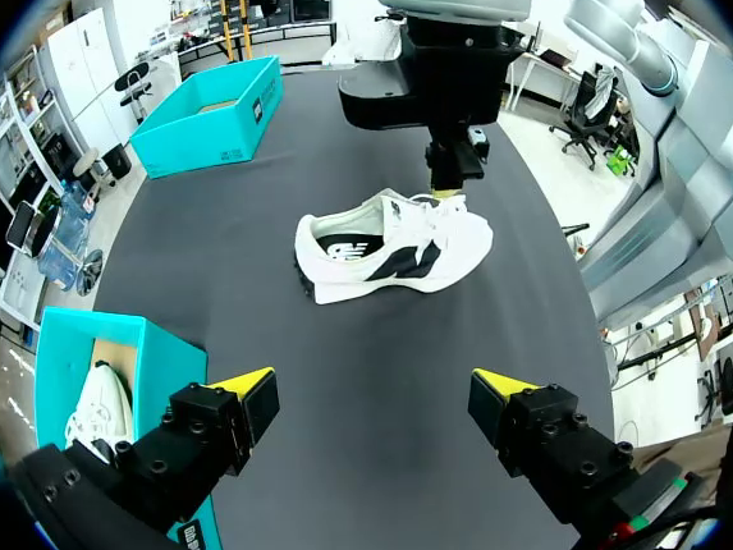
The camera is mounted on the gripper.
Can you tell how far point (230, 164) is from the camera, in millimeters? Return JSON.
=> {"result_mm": 501}
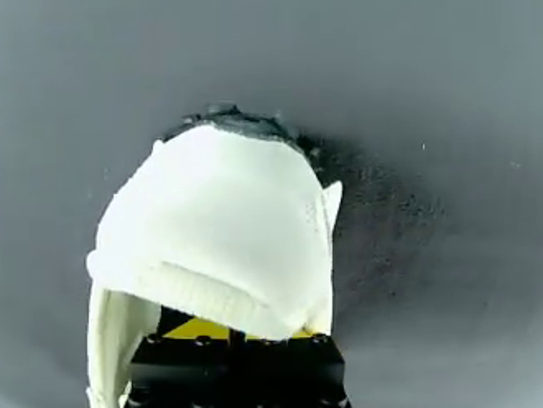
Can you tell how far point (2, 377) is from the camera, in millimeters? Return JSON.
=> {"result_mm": 199}
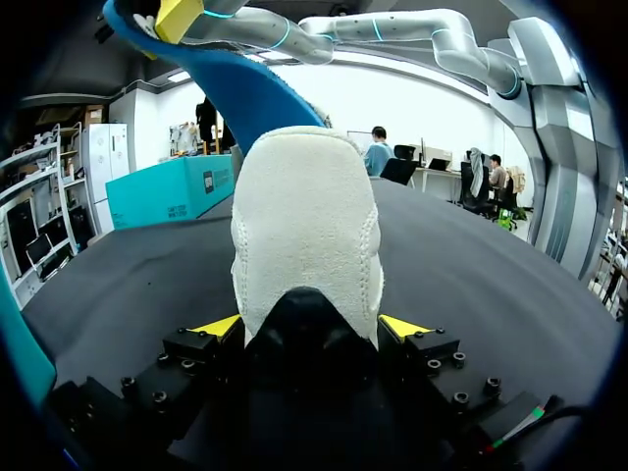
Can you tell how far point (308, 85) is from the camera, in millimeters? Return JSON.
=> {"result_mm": 2564}
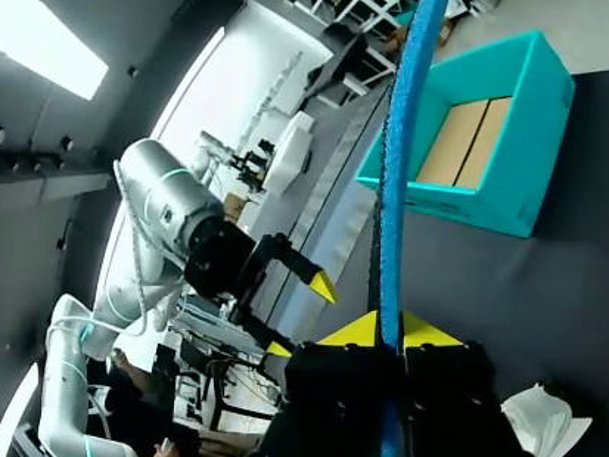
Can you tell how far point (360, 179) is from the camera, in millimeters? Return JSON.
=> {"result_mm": 629}
